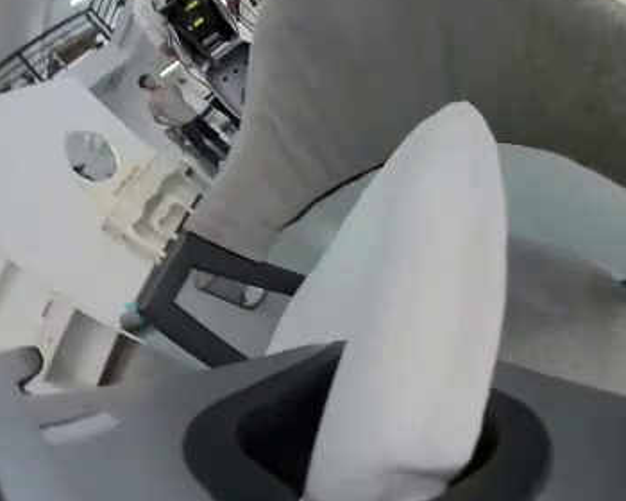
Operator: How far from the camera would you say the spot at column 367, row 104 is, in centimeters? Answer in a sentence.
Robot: The range from the camera to the spot at column 367, row 104 is 27.2cm.
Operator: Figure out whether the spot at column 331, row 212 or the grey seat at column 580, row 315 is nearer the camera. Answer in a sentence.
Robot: Between the grey seat at column 580, row 315 and the spot at column 331, row 212, the one more in the foreground is the grey seat at column 580, row 315.
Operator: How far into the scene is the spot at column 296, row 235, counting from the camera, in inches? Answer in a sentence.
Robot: Seen from the camera, the spot at column 296, row 235 lies at a depth of 55.1in.
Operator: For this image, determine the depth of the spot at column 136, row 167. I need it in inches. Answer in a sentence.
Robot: The spot at column 136, row 167 sits 101.0in from the camera.
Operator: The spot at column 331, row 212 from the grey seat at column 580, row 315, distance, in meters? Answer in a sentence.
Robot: Measured point to point, the spot at column 331, row 212 and the grey seat at column 580, row 315 are 1.183m apart.
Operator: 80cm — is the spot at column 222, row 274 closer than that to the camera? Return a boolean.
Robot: true
